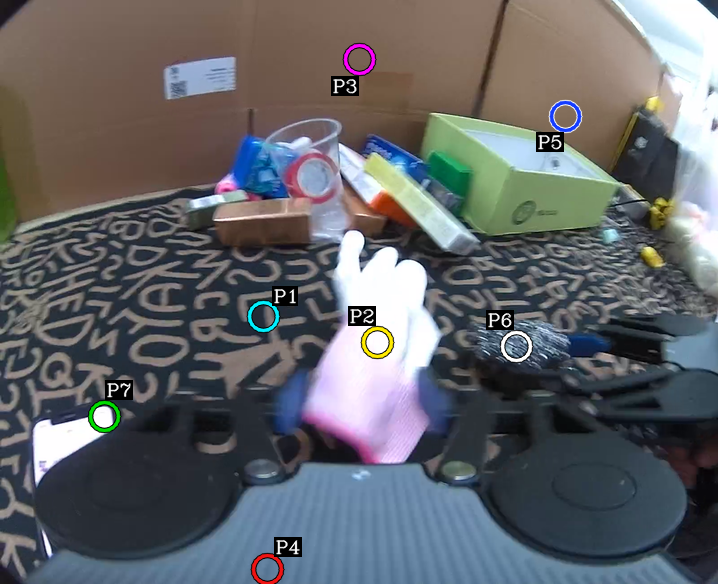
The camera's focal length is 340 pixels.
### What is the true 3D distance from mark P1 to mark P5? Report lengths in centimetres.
66.8 cm or so.

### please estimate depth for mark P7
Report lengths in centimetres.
Looks like 14.1 cm.

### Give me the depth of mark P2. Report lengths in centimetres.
The depth is 14.6 cm.

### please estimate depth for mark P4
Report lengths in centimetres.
Roughly 3.5 cm.

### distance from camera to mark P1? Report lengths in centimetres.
It's 22.9 cm away.

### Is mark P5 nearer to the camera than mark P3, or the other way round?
Mark P3.

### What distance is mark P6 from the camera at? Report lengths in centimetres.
19.8 cm.

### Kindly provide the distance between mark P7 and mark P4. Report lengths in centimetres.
The distance is about 17.4 cm.

